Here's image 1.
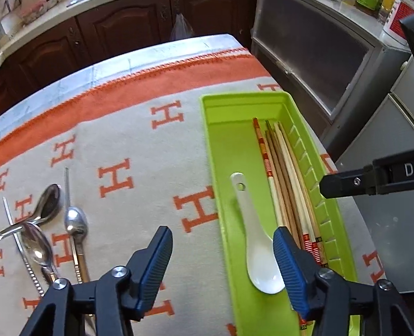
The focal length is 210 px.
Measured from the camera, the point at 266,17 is 69 cm away.
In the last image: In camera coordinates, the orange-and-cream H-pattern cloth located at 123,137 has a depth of 28 cm.
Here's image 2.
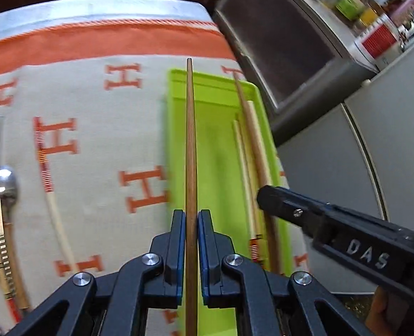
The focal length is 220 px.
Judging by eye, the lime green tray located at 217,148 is 26 cm from the camera.
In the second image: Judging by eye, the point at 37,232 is 16 cm from the camera.
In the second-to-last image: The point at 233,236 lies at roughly 21 cm from the camera.
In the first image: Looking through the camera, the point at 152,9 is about 64 cm away.
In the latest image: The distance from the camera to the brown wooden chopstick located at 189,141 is 15 cm.
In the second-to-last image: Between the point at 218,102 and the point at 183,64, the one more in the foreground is the point at 218,102.
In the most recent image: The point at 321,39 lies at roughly 46 cm from the camera.
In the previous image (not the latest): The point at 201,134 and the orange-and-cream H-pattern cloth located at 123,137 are 11 cm apart.
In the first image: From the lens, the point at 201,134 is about 28 cm away.
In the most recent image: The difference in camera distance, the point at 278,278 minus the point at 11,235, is -7 cm.
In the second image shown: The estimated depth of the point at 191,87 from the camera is 16 cm.
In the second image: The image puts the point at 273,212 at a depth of 14 cm.
